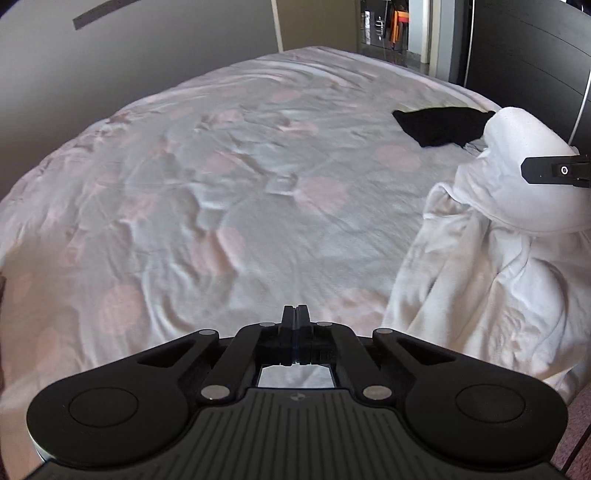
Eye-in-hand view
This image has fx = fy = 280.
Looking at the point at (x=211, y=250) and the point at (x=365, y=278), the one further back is the point at (x=211, y=250).
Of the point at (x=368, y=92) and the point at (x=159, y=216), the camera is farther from the point at (x=368, y=92).
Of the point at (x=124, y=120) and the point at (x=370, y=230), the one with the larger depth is the point at (x=124, y=120).
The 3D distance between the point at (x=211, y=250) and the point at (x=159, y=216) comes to 12.4 cm.
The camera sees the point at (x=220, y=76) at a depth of 80.1 cm.
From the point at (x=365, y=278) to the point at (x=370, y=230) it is 6.6 cm.
